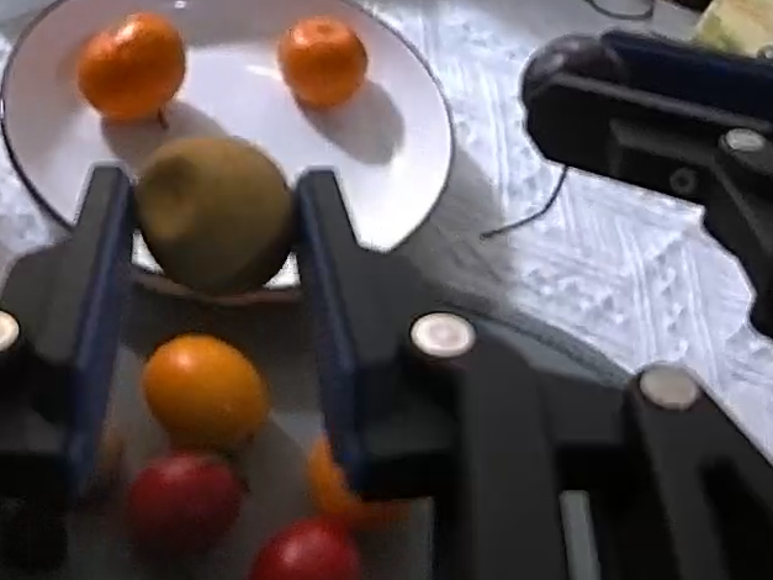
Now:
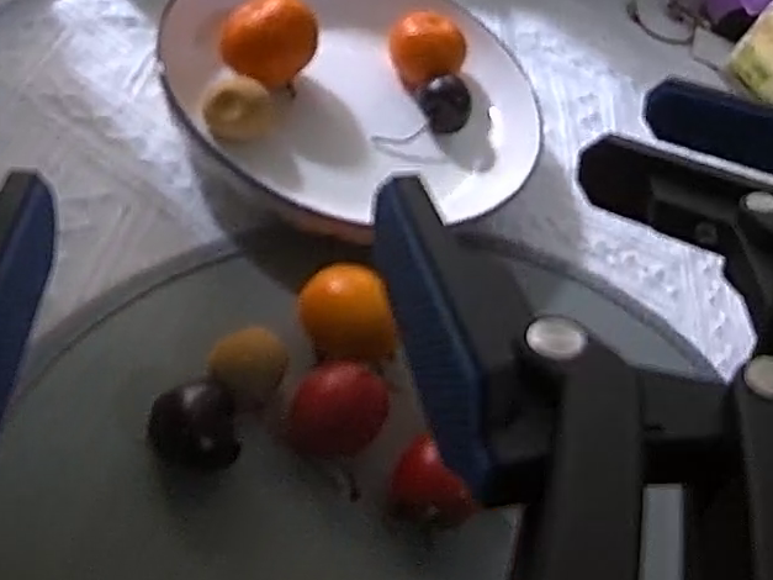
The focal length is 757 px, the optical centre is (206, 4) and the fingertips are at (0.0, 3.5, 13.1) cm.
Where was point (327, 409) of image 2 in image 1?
[166, 505]
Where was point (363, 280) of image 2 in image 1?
[215, 354]
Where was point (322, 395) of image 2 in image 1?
[161, 490]
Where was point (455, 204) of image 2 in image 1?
[366, 223]
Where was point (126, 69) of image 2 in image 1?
out of view
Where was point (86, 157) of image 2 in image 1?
out of view
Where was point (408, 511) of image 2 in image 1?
out of view
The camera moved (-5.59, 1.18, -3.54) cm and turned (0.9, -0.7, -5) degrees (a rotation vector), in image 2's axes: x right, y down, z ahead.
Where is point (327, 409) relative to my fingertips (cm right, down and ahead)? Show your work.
Match in image 1: (166, 505)
Lens distortion: too large to triangulate
Depth by eye ≈ 19.5 cm
Right of the camera ≈ 3.5 cm
Down from the camera ≈ 11.7 cm
From the fingertips = (right, down, depth) - fingertips = (3.5, 11.7, 19.5) - (0.0, 3.5, 13.1) = (3.5, 8.2, 6.4) cm
Is that point where the fingertips would close? no
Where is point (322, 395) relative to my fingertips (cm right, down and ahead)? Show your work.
Match in image 1: (161, 490)
Lens distortion: too large to triangulate
Depth by eye ≈ 19.8 cm
Right of the camera ≈ 3.4 cm
Down from the camera ≈ 11.4 cm
From the fingertips = (right, down, depth) - fingertips = (3.4, 11.4, 19.8) - (0.0, 3.5, 13.1) = (3.4, 7.9, 6.7) cm
Is that point where the fingertips would close? no
